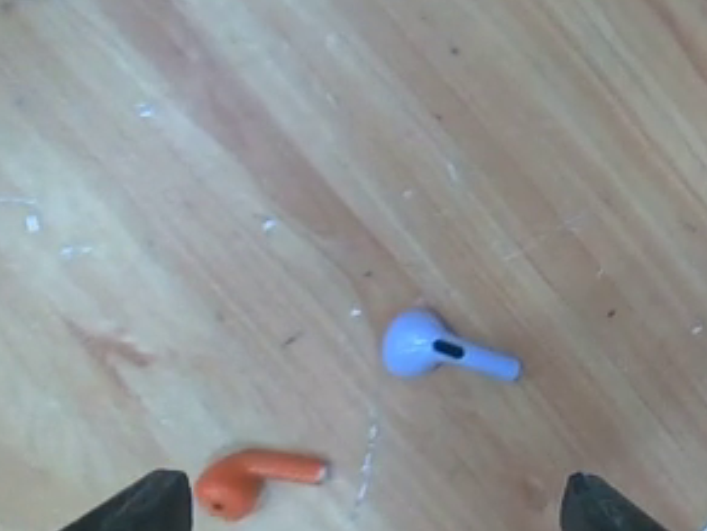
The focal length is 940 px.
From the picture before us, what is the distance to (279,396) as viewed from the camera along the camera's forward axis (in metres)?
0.24

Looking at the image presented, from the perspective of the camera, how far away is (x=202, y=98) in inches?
9.04

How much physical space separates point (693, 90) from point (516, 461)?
9.6cm

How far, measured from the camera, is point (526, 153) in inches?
8.67

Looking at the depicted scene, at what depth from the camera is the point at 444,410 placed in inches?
9.06

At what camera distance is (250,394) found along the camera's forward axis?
0.24 metres

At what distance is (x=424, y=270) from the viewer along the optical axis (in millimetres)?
227

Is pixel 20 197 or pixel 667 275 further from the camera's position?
pixel 20 197

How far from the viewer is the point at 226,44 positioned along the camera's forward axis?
227mm

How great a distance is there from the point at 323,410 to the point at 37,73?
0.10m

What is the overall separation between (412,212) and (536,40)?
48mm

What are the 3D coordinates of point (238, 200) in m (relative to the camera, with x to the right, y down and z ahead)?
(-0.027, -0.015, 0.231)

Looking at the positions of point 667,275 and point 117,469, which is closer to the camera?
point 667,275

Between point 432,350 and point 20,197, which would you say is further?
point 20,197

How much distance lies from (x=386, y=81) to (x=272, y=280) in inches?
2.13

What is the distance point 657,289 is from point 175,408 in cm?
12.3

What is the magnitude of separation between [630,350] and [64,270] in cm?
14.1

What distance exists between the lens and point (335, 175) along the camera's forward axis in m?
0.23

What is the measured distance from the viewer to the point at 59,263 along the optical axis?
240 millimetres

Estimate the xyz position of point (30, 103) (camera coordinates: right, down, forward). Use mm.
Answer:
(-77, -38, 236)

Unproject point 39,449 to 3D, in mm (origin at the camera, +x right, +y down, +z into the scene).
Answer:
(-82, 48, 247)
